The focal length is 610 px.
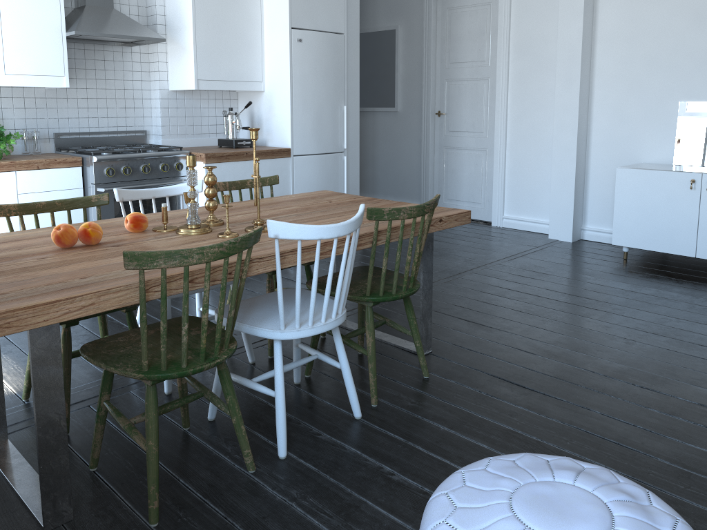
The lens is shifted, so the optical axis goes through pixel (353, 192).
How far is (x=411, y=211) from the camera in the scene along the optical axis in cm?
242

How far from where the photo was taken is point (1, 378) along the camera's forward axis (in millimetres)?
2169

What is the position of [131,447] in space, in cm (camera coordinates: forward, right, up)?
(217, -79, -91)

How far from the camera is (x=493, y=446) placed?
7.14 feet

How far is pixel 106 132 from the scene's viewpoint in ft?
15.0

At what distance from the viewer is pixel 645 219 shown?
4.61m

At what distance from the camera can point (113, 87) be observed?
4.61m

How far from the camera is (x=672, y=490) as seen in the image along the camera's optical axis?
6.33ft

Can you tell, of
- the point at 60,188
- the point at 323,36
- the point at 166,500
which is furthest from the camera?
the point at 323,36

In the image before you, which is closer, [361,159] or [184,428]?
[184,428]

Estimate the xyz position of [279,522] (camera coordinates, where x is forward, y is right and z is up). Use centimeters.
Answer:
(177, -21, -96)

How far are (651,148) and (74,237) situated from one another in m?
4.56

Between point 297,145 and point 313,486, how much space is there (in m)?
3.21

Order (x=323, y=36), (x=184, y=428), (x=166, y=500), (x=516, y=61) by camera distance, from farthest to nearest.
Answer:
(x=516, y=61) → (x=323, y=36) → (x=184, y=428) → (x=166, y=500)

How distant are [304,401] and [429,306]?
0.80 m

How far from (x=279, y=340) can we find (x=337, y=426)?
1.50 feet

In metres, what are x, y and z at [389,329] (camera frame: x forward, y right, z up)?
(3.32, 0.19, -0.75)

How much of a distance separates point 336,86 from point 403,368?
286 cm

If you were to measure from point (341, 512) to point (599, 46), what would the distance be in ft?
15.3

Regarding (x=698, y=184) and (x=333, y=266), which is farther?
(x=698, y=184)

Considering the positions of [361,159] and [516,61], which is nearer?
[516,61]

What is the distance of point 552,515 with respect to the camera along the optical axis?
1225 millimetres

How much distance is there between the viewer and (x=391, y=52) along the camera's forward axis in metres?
6.89
